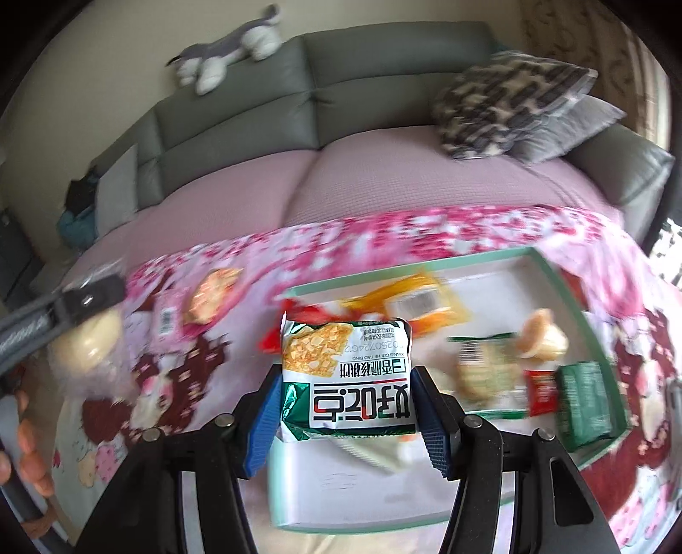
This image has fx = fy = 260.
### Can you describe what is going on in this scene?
A black gripper with blue pads is holding a packaged snack above a white tray with a green rim, which has other wrapped snacks in it. The tray sits on a table with a colourful pink cloth. Behind it is a sofa with grey backrests and pink seats, with cushions and a plush toy on it.

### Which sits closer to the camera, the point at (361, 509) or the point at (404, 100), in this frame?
The point at (361, 509)

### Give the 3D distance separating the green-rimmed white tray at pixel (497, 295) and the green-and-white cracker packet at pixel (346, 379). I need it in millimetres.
217 mm

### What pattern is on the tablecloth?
Pink flowers and cartoon-like figures

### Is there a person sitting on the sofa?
No, nobody is sitting on the sofa.

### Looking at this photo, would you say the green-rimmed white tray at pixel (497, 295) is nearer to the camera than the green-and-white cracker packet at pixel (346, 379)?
No

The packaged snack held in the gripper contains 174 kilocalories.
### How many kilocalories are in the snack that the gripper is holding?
The snack in the gripper contains 174 kilocalories.

